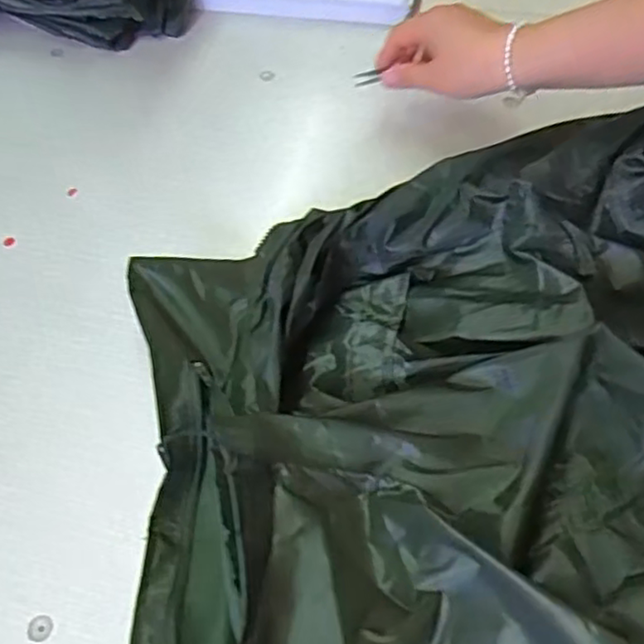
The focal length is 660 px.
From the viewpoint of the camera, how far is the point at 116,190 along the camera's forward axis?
0.540 metres

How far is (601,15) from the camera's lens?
41.8 centimetres

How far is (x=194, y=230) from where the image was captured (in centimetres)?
52.4

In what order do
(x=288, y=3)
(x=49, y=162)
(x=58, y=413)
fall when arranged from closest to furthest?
(x=58, y=413)
(x=49, y=162)
(x=288, y=3)

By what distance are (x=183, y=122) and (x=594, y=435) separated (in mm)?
416

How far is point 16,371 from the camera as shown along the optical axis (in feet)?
1.504

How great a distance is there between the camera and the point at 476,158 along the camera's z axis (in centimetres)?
48.9

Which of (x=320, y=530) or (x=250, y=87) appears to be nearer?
(x=320, y=530)

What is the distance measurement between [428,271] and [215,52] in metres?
0.326

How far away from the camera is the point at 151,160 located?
55.2 cm

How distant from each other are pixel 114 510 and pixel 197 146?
1.031 feet

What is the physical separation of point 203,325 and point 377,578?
19.5 centimetres

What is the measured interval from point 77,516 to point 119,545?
34 mm

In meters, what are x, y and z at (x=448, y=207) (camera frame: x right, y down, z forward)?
(0.087, -0.079, 0.457)

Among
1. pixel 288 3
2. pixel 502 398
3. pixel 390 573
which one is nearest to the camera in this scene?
pixel 390 573

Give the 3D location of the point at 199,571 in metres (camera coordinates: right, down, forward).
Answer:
(-0.067, 0.134, 0.358)

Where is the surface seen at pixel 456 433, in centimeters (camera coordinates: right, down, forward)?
(7.9, 6.5, 39.7)

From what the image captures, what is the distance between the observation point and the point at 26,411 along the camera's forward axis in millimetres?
442

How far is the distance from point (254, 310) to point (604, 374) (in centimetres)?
22.2

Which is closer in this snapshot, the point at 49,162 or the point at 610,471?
the point at 610,471

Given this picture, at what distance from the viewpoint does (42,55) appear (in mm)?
640

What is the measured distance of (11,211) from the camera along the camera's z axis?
0.528 metres

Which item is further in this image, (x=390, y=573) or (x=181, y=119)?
(x=181, y=119)
